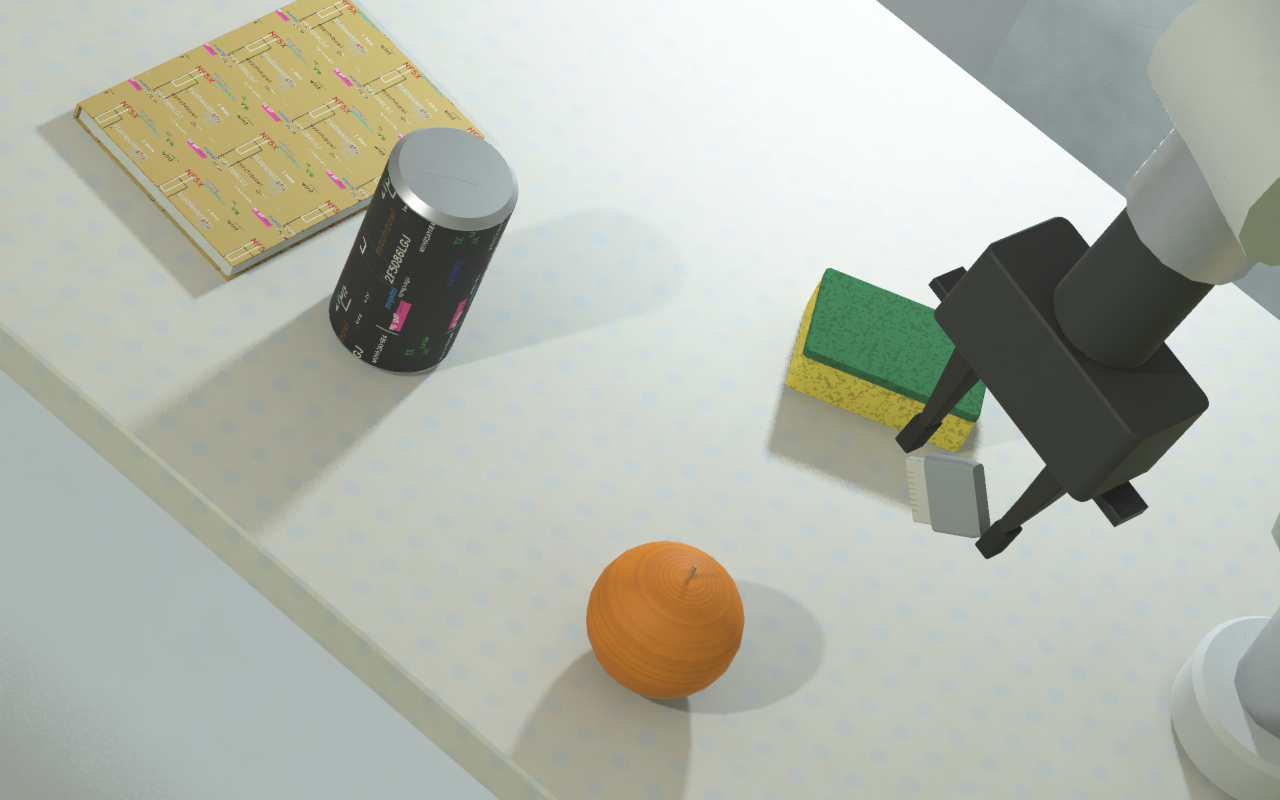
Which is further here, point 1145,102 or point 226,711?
point 1145,102

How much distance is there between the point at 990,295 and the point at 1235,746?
45.1 cm

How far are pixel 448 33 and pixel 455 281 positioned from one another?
0.852 ft

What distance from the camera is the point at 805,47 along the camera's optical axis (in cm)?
233.7

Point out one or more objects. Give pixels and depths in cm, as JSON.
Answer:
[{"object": "can", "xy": [422, 249], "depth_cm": 201.5}]

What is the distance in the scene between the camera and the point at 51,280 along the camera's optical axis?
2.057 meters

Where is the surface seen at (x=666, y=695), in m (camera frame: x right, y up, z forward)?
(0.013, -0.142, 1.988)

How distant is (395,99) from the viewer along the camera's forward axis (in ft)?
7.193

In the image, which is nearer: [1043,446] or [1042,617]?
[1043,446]

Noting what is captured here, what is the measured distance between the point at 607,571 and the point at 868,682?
0.160 meters

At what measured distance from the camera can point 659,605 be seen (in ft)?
6.448

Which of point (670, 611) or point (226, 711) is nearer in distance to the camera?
point (670, 611)

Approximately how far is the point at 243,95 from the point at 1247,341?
22.71 inches

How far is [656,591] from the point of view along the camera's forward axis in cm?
196.8

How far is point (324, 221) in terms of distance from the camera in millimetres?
2129

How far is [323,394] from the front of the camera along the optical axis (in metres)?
2.067

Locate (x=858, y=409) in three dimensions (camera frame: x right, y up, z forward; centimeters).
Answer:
(11.4, -0.5, 216.9)

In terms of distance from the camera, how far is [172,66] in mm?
2156
